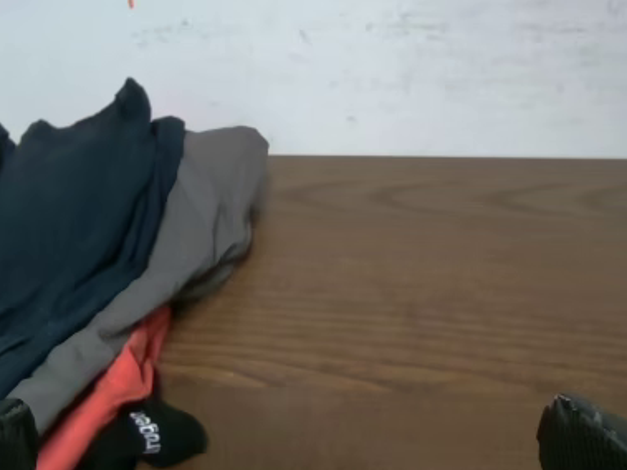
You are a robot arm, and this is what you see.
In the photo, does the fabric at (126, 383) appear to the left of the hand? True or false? true
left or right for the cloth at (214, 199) left
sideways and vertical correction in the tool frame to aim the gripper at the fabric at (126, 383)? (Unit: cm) left 8.4 cm, down 11.8 cm
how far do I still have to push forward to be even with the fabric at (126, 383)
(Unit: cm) 14.5 cm
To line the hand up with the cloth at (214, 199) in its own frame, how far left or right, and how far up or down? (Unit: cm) left 6.1 cm, down 9.1 cm
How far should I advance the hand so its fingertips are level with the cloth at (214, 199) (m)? 0.329 m
